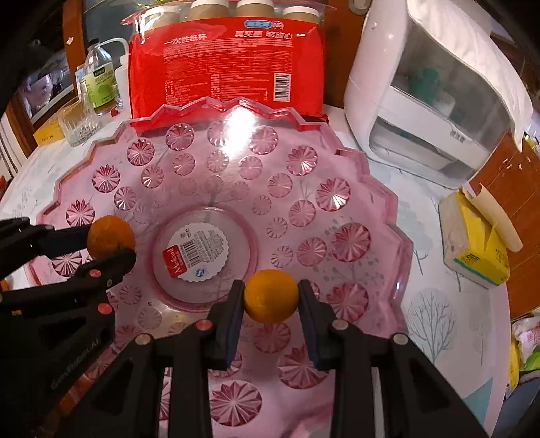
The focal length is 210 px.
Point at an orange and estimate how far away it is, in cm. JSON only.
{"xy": [270, 292], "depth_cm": 9.5}
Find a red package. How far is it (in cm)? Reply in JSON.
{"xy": [270, 61], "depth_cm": 19.5}
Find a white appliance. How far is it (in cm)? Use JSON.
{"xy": [415, 105], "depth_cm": 15.4}
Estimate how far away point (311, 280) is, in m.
0.136
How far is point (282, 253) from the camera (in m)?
0.159
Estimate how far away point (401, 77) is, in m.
0.141
